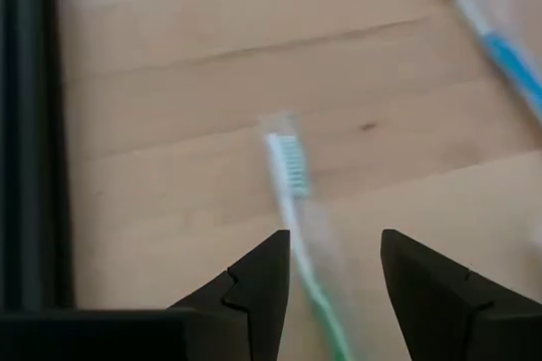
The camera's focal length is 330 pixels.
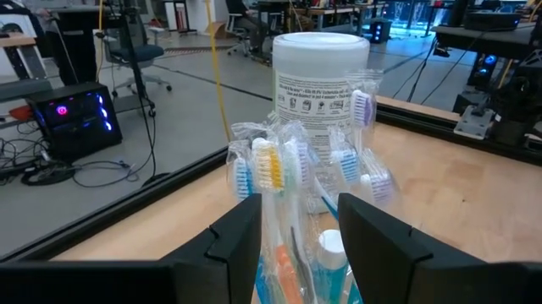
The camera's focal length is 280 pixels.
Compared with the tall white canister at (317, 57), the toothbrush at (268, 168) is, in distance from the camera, closer.
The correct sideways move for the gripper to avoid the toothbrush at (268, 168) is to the right.
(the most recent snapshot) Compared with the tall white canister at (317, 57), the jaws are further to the left in the image.
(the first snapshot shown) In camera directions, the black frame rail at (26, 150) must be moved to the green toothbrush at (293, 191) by 11 cm right, 2 cm down and 1 cm forward.
